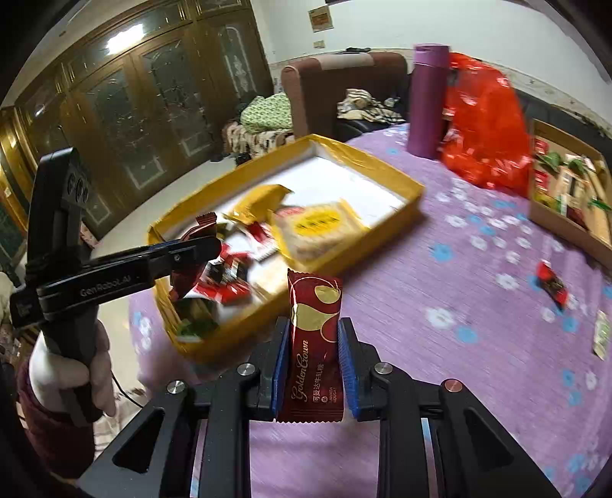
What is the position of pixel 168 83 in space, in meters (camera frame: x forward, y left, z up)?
(1.723, 1.634, 2.050)

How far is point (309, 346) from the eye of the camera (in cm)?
10.5

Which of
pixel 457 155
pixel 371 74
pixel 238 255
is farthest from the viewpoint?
pixel 371 74

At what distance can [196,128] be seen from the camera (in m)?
2.325

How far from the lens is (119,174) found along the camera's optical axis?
1972mm

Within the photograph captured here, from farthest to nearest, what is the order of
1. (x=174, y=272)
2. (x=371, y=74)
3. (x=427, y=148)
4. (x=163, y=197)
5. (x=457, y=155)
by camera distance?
(x=163, y=197) > (x=371, y=74) > (x=427, y=148) > (x=457, y=155) > (x=174, y=272)

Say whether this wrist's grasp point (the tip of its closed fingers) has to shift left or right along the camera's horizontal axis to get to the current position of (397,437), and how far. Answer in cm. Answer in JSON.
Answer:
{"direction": "right", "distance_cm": 2.1}

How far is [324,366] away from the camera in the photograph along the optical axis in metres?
0.100

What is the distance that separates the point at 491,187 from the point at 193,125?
10.106 feet

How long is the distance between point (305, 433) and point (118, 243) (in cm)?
278.7

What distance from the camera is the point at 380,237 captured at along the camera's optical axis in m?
0.236

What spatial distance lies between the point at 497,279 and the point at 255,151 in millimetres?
2050

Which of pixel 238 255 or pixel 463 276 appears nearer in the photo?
pixel 463 276

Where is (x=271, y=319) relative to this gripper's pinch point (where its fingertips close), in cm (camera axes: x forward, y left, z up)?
(7.8, 3.8, -1.4)

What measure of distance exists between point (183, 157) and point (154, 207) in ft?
2.500

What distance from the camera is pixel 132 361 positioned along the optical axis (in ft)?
3.644

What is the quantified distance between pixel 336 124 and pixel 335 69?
13.62 inches

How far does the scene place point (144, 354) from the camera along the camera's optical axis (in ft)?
0.674

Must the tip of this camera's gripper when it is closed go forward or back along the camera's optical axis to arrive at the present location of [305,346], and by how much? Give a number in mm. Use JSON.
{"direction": "back", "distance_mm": 25}

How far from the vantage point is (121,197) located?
84.13 inches

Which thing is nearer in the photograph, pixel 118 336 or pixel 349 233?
pixel 349 233

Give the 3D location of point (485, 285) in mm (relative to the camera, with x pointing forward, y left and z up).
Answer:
(195, -180, -23)

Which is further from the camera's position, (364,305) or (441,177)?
(441,177)

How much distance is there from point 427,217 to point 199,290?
0.934 ft

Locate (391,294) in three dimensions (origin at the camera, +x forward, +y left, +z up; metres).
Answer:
(0.213, -0.076, -0.030)

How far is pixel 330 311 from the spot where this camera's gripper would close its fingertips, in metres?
0.018

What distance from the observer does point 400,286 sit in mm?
217
